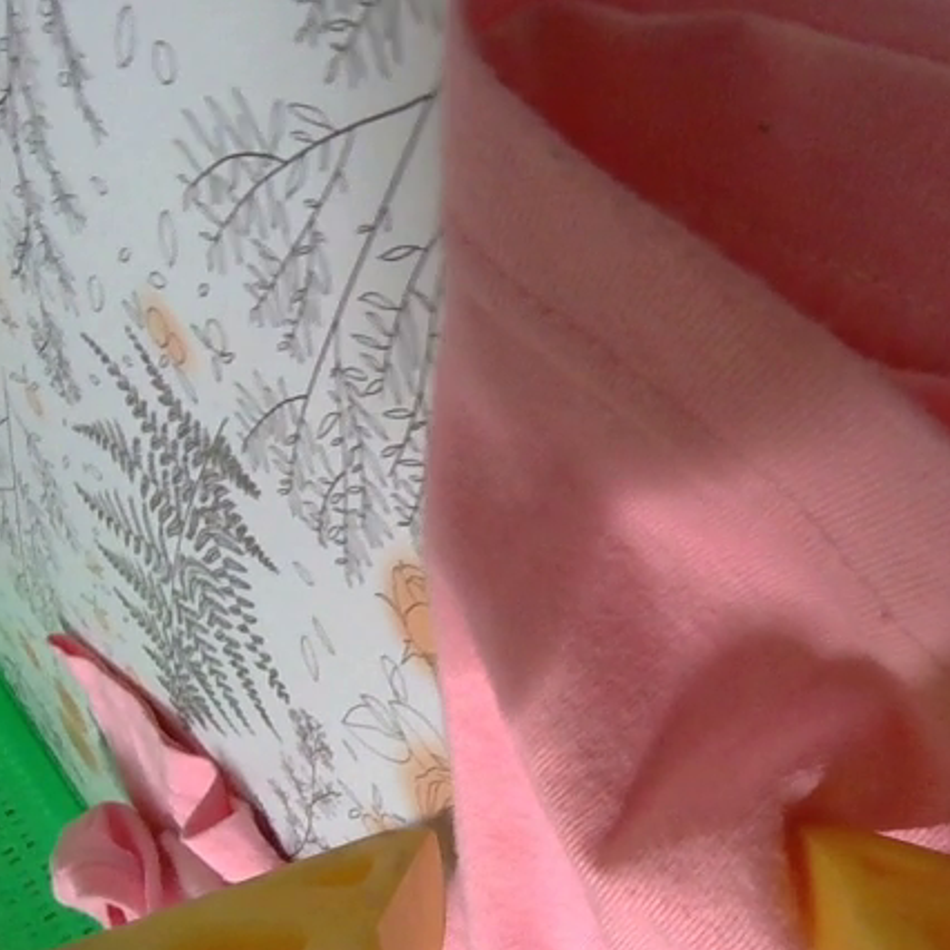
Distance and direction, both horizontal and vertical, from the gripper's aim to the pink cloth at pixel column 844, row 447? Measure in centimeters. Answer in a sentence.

Jog 2.0 centimeters right and 4.6 centimeters up.

